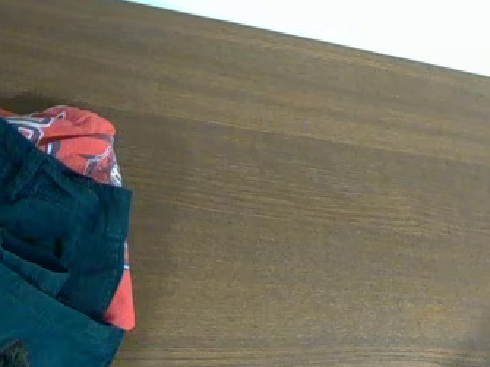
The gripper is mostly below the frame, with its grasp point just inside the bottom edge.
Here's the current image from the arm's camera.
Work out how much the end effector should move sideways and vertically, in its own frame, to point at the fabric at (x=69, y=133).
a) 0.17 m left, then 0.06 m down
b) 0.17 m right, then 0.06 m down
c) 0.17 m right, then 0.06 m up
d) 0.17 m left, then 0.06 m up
a) 0.17 m left, then 0.06 m down
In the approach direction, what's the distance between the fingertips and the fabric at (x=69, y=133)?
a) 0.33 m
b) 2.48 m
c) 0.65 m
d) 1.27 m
a) 0.33 m
